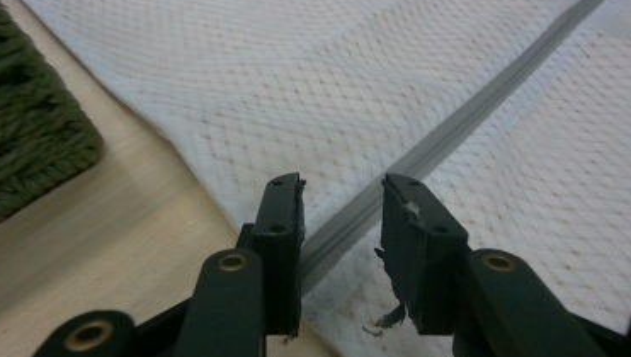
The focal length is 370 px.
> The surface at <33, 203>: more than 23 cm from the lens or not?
No.
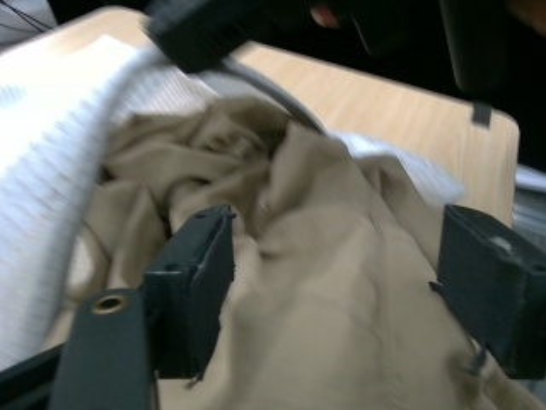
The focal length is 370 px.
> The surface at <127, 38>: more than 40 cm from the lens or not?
Yes.
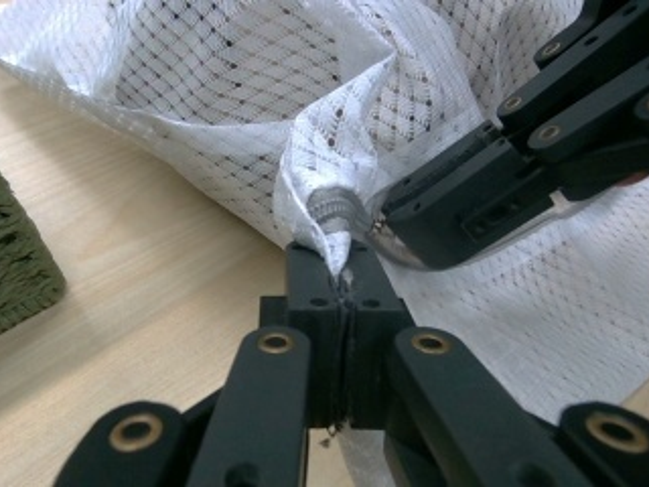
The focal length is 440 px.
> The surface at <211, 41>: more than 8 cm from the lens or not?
Yes.
